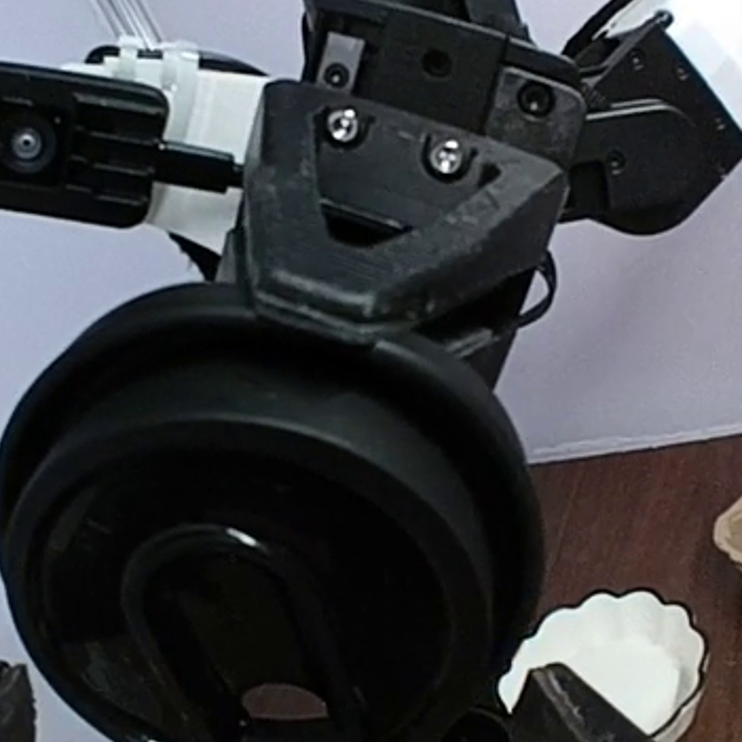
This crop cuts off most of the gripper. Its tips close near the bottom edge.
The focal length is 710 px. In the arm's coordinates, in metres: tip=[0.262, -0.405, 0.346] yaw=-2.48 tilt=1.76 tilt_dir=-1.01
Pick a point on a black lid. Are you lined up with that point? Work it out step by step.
Black lid: pixel (271, 597)
Spot straight below the gripper: (276, 708)
Offset right in the picture ≈ 0.008 m
Offset up in the picture ≈ 0.001 m
Picture right, in the arm's axes = (cos(yaw), sin(yaw)) = (cos(-2.48), sin(-2.48)) = (-0.789, -0.614)
Picture up, in the arm's axes = (-sin(yaw), cos(yaw)) = (0.614, -0.789)
Move = offset right × picture right + offset up × picture up = 0.008 × (-0.789, -0.614) + 0.001 × (0.614, -0.789) = (-0.006, -0.006) m
Target = tip + move = (0.262, -0.405) + (-0.006, -0.006) = (0.256, -0.411) m
Distance to move = √((-0.006)² + (-0.006)²) = 0.008 m
Lined up (within 0.02 m)? 0.008 < 0.02, so yes
